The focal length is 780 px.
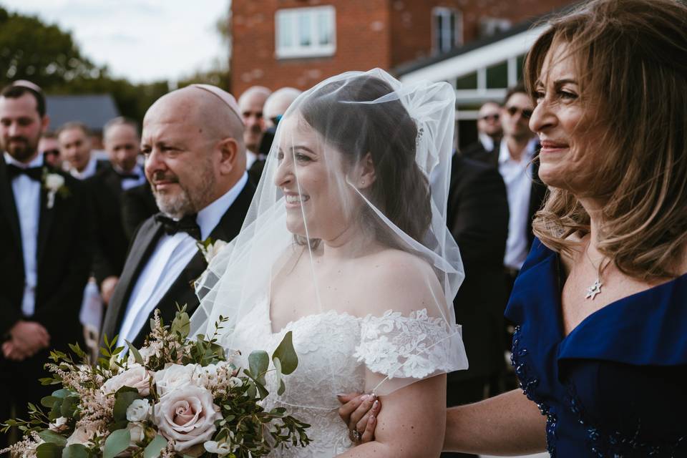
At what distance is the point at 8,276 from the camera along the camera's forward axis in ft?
18.4

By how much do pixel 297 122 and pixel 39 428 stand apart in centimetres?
123

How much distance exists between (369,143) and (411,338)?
0.66 metres

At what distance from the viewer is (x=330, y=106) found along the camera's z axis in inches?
101

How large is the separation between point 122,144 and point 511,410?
7720 mm

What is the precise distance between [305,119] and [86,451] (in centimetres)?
121

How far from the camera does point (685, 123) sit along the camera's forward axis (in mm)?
1917

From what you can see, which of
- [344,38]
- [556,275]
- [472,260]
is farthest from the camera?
[344,38]

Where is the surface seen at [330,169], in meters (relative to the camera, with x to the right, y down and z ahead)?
(-0.04, -0.19, 2.56)

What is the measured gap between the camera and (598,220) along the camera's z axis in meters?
2.09

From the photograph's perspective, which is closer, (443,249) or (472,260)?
(443,249)

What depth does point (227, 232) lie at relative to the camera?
12.1 feet

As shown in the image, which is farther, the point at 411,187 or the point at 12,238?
the point at 12,238

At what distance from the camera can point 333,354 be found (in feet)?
7.89

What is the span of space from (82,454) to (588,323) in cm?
140

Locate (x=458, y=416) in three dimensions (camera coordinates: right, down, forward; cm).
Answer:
(37, 61, 255)

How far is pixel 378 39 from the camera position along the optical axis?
2203 cm

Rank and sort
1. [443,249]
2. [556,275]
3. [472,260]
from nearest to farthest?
[556,275] < [443,249] < [472,260]

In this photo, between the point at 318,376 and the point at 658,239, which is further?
the point at 318,376

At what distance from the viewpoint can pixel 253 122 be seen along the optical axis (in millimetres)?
7270

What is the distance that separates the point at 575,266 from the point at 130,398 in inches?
51.7

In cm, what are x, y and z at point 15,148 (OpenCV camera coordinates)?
(-253, -62, 605)

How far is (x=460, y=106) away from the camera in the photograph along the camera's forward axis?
60.8 ft
